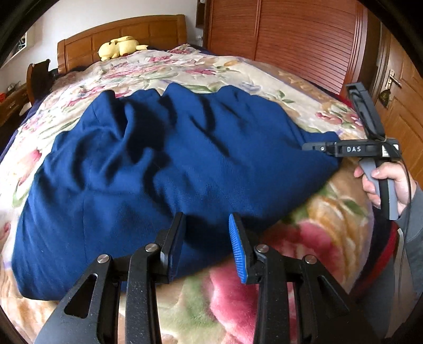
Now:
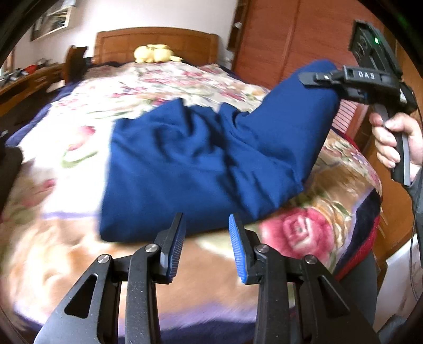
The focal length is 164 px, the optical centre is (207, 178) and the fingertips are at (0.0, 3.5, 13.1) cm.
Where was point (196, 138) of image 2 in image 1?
[123, 139]
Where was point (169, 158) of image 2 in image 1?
[83, 183]
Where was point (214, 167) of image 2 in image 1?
[129, 184]
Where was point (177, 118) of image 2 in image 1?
[106, 116]
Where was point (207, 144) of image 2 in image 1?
[126, 148]
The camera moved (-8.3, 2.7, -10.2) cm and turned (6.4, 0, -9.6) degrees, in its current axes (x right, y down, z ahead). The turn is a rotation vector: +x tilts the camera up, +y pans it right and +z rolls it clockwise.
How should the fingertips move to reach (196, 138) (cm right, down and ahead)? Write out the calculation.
Same point in image 1: (123, 139)
Lens distortion: too large to triangulate
Depth ≈ 30.7 cm
Right of the camera = (x − centre x) × depth / focal length = (196 − 207) × 30.7 / 164 = -2.1 cm
Down from the camera = (y − centre y) × depth / focal length = (138 − 178) × 30.7 / 164 = -7.5 cm
From the fingertips = (right, down, depth) − fingertips = (-2.1, -7.5, 30.7) − (0.0, 3.5, 13.1) = (-2.1, -11.0, 17.6) cm
Between the fingers? no
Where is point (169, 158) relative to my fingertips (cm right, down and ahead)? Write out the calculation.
Same point in image 1: (83, 183)
Lens distortion: too large to triangulate
Depth ≈ 24.4 cm
Right of the camera = (x − centre x) × depth / focal length = (169 − 207) × 24.4 / 164 = -5.7 cm
Down from the camera = (y − centre y) × depth / focal length = (158 − 178) × 24.4 / 164 = -3.0 cm
From the fingertips = (right, down, depth) − fingertips = (-5.7, -3.0, 24.4) − (0.0, 3.5, 13.1) = (-5.7, -6.5, 11.3) cm
Between the fingers? no
